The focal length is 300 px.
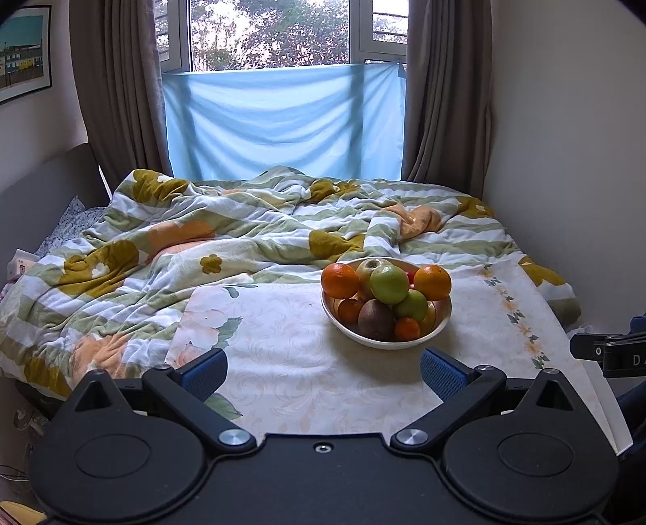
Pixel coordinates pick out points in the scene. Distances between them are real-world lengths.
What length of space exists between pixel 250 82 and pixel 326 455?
1.650 meters

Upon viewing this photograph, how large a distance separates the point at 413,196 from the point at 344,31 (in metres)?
0.961

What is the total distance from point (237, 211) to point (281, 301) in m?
0.632

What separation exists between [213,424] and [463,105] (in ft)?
5.352

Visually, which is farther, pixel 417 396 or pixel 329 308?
pixel 329 308

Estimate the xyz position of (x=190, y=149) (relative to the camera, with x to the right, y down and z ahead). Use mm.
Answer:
(-742, -745, 1452)

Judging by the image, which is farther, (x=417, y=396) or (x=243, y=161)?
(x=243, y=161)

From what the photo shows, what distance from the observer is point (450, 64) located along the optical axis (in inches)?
41.47

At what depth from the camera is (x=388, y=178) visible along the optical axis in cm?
164.4

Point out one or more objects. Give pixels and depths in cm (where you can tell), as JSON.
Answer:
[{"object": "white bowl", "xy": [441, 323], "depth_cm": 39.7}, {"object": "floral white board", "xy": [283, 364], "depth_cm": 38.9}, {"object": "green apple", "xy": [389, 284], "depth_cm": 39.3}, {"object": "rumpled flowered quilt", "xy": [202, 242], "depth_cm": 89.1}, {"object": "brown kiwi", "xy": [376, 319], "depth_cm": 39.1}, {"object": "pale apple", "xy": [370, 267]}]

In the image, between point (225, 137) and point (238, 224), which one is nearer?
point (238, 224)

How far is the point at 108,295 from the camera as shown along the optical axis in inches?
30.06

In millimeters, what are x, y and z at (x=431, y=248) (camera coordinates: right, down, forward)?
(361, -114, 957)

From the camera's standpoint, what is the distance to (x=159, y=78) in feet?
3.422

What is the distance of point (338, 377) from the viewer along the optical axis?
1.221 feet

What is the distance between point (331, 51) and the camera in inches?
47.64

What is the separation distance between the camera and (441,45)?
99.3cm

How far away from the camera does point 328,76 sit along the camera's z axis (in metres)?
1.277
